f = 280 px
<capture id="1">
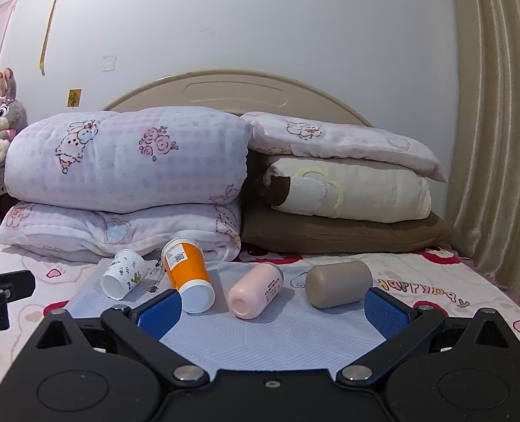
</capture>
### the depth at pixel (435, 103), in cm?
113.9

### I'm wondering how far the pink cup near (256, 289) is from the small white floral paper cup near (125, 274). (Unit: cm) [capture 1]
23.1

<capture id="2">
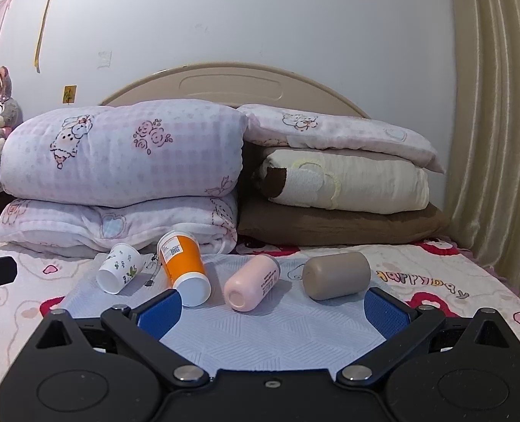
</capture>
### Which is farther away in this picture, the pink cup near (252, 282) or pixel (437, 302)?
pixel (437, 302)

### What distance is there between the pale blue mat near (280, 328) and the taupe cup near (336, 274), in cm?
12.6

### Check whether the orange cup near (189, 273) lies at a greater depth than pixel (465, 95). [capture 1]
No

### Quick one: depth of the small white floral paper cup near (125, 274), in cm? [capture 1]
44.8

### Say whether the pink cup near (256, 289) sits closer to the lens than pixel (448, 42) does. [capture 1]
Yes

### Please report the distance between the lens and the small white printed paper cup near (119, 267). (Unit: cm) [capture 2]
44.3

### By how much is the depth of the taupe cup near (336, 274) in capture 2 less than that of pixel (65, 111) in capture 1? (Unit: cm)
64.0

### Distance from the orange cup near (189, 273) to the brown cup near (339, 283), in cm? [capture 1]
24.4

